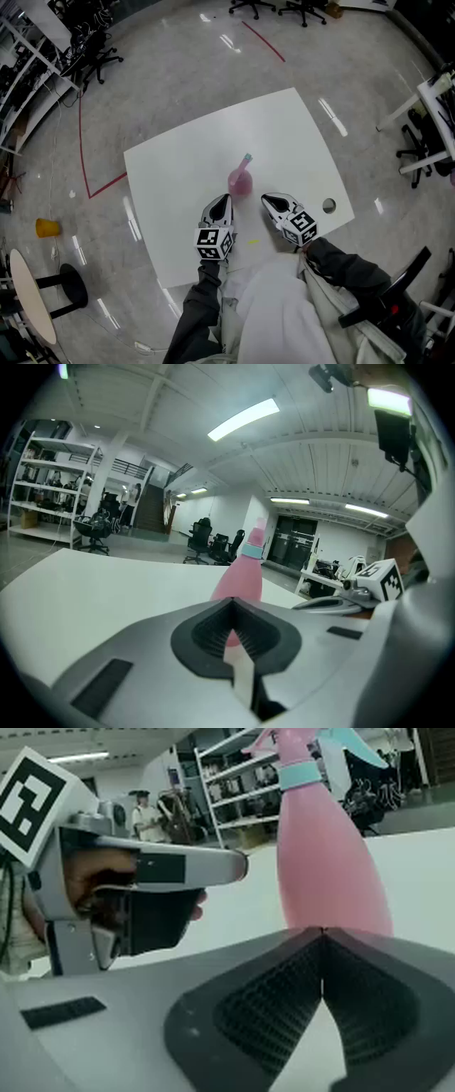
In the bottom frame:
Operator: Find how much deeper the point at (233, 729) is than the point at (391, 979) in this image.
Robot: 148.5 inches.
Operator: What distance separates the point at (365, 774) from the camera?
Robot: 83.9 inches.
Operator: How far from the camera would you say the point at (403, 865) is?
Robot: 11.5 inches.
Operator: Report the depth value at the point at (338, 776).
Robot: 96.1 inches.
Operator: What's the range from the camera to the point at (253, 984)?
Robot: 3.3 inches.
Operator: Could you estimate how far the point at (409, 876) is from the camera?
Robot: 10.4 inches.
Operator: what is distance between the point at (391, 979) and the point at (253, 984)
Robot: 1.7 inches.
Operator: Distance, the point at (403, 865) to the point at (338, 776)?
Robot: 110.4 inches.
